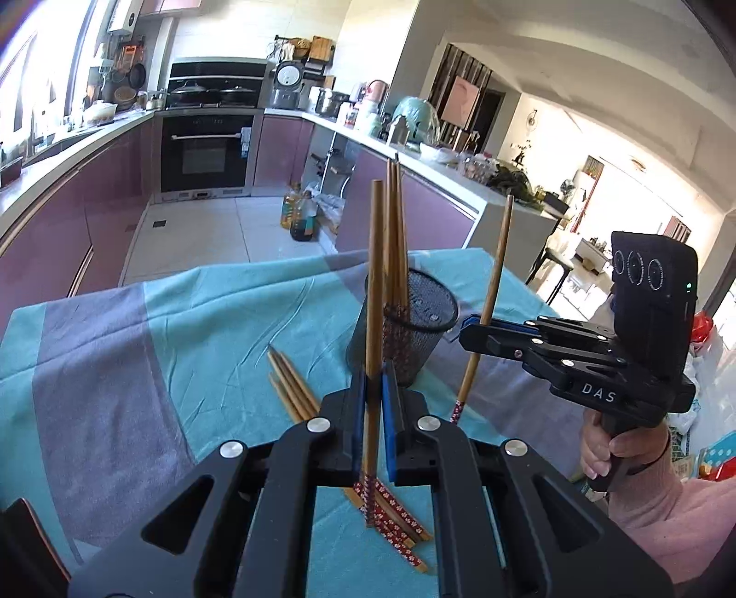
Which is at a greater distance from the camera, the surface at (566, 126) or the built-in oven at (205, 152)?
the surface at (566, 126)
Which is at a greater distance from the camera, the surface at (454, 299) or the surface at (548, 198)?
the surface at (548, 198)
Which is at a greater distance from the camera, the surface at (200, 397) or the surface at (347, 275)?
the surface at (347, 275)
